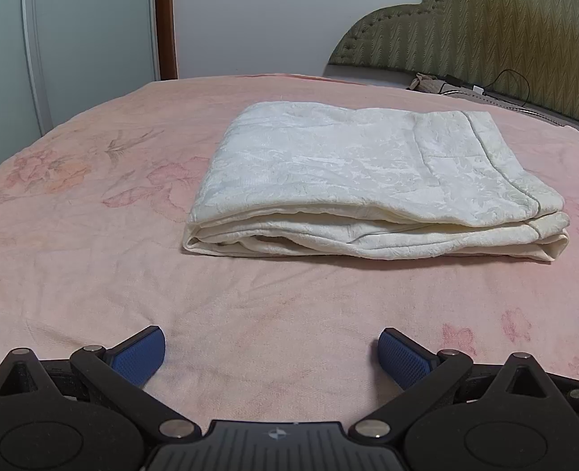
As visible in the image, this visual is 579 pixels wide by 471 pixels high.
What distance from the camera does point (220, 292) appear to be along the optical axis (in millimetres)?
178

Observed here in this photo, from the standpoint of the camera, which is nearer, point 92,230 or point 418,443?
point 418,443

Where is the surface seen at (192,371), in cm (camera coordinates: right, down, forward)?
(-4.3, 6.0, 13.6)

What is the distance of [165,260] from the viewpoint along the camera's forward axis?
0.20m

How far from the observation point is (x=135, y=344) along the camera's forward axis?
11.1 centimetres

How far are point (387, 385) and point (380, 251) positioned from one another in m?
0.09

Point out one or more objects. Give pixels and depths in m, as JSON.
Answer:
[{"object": "pink floral bed", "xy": [57, 267], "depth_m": 0.181}]

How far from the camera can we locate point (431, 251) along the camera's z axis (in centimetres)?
20.0

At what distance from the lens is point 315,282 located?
0.19 m

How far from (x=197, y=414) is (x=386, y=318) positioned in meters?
0.11

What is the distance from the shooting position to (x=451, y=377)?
0.08m

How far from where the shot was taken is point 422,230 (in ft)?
0.69

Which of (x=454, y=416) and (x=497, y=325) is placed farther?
(x=497, y=325)

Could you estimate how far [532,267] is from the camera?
20.8cm

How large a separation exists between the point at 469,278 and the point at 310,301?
0.360 feet

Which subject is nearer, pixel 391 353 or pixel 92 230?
pixel 391 353

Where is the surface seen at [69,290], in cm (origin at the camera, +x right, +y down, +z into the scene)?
(-13.2, 3.1, 16.8)

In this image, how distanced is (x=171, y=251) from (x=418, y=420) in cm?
18.0
